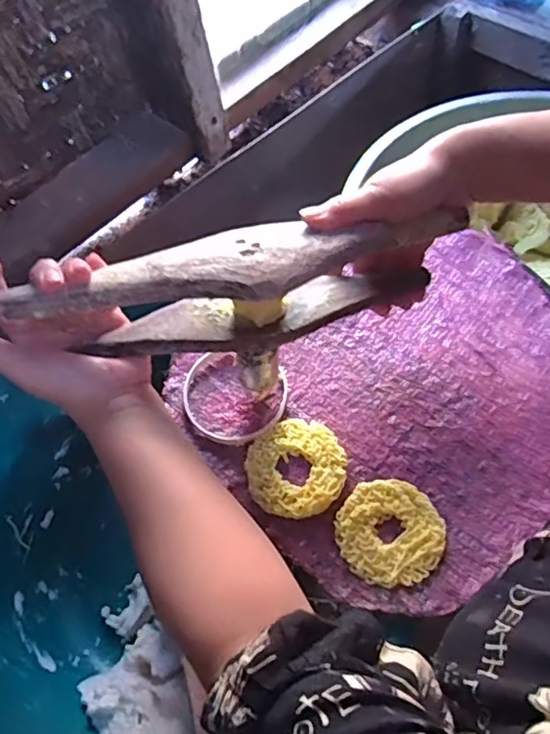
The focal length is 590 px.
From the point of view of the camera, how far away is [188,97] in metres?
0.650

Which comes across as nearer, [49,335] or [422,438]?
[49,335]

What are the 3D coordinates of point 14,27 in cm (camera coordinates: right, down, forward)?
(-25.9, -33.7, 58.2)

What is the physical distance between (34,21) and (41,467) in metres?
0.457

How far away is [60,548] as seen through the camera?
623 millimetres

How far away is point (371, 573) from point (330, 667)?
5.95 inches

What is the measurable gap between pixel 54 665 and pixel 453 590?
0.373 metres

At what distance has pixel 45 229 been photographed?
0.669 m

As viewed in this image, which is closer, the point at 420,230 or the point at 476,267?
the point at 420,230

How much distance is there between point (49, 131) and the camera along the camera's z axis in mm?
678

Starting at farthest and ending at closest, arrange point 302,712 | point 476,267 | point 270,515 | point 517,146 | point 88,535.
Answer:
point 88,535 > point 476,267 > point 270,515 > point 517,146 > point 302,712

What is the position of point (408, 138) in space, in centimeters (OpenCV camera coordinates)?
(15.3, -26.2, 67.2)

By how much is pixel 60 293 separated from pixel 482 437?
332 mm

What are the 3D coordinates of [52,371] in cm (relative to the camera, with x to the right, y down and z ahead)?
(-14.4, 0.3, 37.9)

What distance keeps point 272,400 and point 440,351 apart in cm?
15.0

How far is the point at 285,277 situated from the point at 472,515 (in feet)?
0.746

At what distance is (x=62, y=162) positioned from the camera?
2.325ft

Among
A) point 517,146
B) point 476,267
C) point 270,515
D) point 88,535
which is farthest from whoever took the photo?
point 88,535

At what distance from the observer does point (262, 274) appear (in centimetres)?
37.8

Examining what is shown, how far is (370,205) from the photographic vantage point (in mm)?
393

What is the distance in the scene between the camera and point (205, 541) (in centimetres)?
33.3

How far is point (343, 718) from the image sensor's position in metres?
0.250

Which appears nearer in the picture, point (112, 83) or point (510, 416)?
point (510, 416)
